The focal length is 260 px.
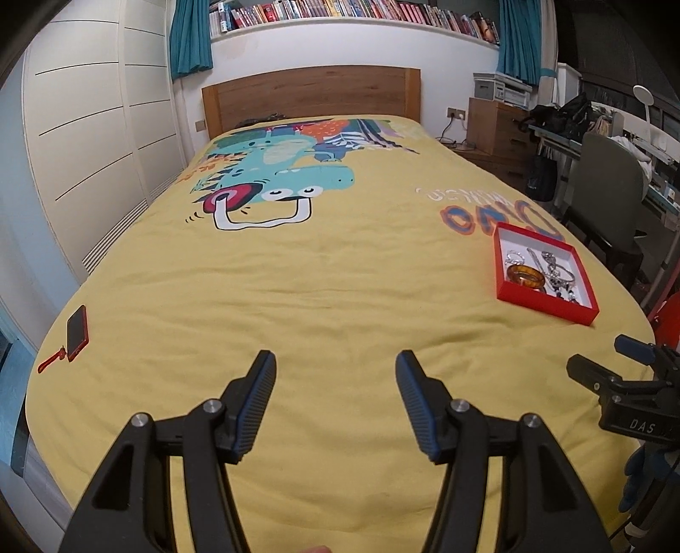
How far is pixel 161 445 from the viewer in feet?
0.20

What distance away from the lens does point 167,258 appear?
0.49m

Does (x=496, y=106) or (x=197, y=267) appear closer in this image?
(x=197, y=267)

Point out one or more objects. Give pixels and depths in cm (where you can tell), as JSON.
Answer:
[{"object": "red case", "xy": [77, 334]}, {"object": "wooden headboard", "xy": [310, 98], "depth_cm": 145.0}, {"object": "grey chair", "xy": [608, 200]}]

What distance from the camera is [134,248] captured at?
0.56 meters

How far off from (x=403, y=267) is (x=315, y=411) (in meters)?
0.26

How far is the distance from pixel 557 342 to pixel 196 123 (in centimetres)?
228.3

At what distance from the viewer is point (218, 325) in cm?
34.4

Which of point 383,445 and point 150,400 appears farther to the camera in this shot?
point 150,400

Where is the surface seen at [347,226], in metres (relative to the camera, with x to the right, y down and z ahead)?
(0.022, -0.119, 0.504)

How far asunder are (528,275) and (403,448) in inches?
13.78

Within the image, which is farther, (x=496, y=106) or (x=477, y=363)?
(x=496, y=106)

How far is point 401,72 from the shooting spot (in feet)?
4.39

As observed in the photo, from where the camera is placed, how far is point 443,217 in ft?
1.72

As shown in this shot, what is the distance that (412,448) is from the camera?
209 millimetres

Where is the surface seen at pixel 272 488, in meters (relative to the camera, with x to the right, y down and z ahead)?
(-0.061, 0.193, 0.190)

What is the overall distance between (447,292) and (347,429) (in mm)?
240

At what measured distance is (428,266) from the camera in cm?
40.4
